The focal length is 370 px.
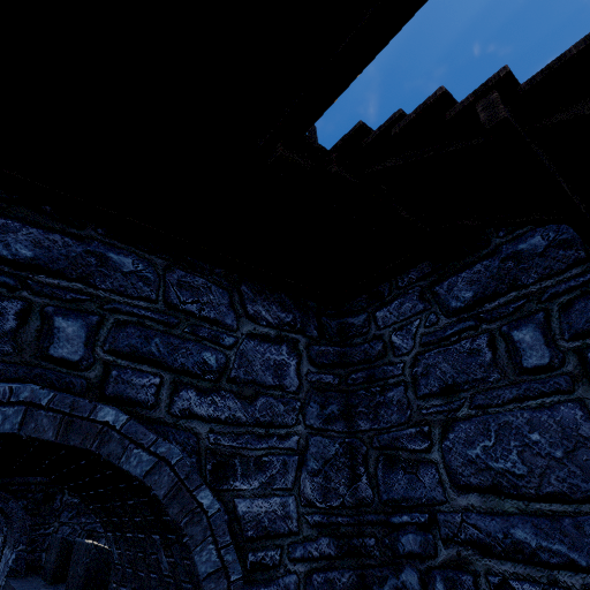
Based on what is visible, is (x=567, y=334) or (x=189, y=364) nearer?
(x=567, y=334)

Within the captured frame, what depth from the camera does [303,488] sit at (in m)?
3.38

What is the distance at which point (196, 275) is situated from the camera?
11.9ft

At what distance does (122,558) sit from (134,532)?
0.66 m

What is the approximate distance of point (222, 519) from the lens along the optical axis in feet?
9.01

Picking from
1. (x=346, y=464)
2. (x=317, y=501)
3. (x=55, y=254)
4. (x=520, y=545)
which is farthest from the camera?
(x=346, y=464)

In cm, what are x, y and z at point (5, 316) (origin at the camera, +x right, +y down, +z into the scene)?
(-192, 15, 255)

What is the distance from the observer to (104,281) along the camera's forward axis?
3051mm

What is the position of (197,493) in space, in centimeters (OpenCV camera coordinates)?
(-71, 147, 271)

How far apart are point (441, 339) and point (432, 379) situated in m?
0.39

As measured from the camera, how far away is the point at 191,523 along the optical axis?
261cm

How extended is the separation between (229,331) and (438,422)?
83.0 inches

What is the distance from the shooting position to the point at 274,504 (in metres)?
3.15

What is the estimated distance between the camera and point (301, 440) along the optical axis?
141 inches

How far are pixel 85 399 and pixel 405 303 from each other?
3012mm

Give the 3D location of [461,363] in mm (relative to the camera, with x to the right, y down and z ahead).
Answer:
(1494, 621, 3209)

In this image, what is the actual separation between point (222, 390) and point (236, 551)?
4.08 feet

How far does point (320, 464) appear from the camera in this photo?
3602mm

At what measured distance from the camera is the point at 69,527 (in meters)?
11.4

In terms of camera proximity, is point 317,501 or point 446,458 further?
point 317,501

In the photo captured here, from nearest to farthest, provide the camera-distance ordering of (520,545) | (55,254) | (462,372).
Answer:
(520,545) → (55,254) → (462,372)

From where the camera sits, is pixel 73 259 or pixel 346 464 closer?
pixel 73 259

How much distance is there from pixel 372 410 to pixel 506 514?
1.50 meters
